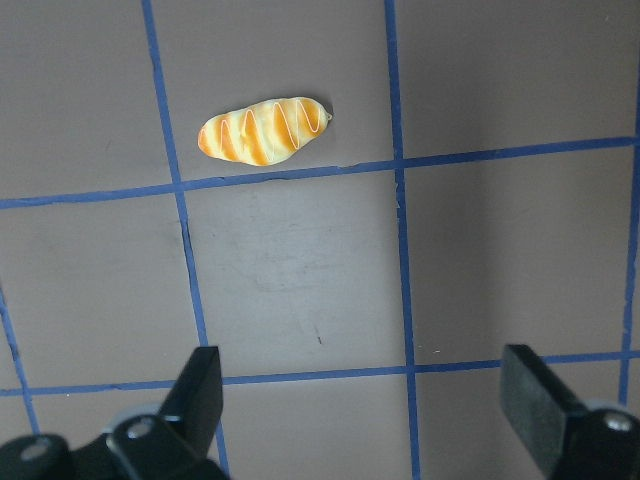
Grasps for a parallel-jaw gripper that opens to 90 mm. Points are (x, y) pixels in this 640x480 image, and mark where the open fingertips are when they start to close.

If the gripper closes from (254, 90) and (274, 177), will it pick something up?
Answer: Yes

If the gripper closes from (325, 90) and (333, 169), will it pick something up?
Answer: No

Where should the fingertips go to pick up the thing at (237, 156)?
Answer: [[254, 94], [277, 172]]

